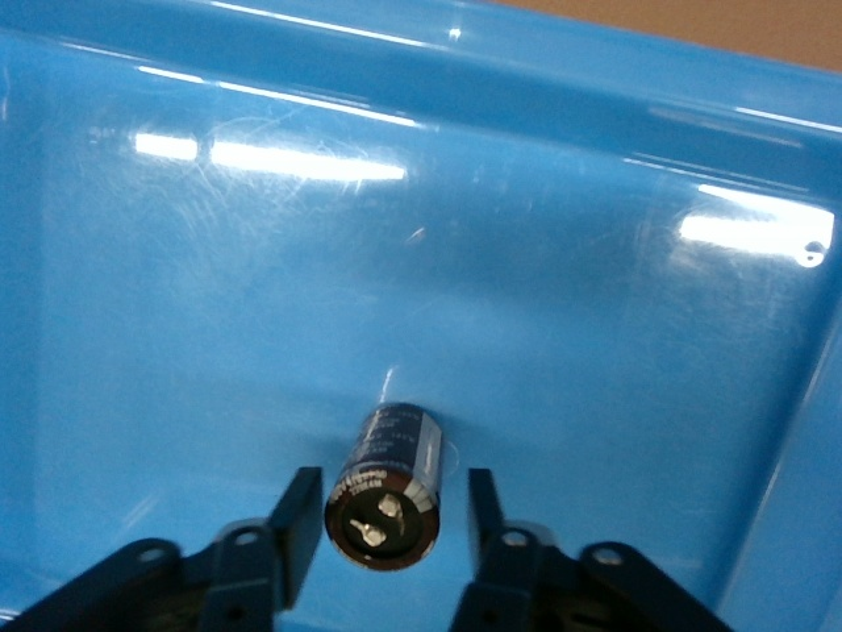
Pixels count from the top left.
If someone accidentally deleted half the image and the part of the blue tray at pixel (287,216) vanished, which half went, right or left?
left
Which way should I slide the picture under the crop box to centre the blue tray at pixel (287,216), left or right?
right
